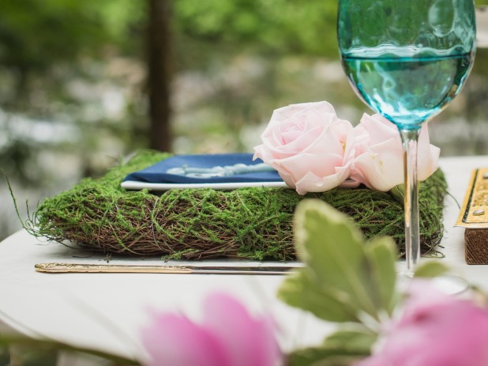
Query: How long is the moss placemat at pixel (217, 216), as best you can tell?
Result: 11.2 in.
Query: Which is farther from the spot the photo was taken from, the silver knife at pixel (173, 268) or the navy blue napkin at pixel (201, 161)?
Result: The navy blue napkin.
Query: Can you tell how far the moss placemat at pixel (217, 216) is from the camera?
Result: 37.2 in.
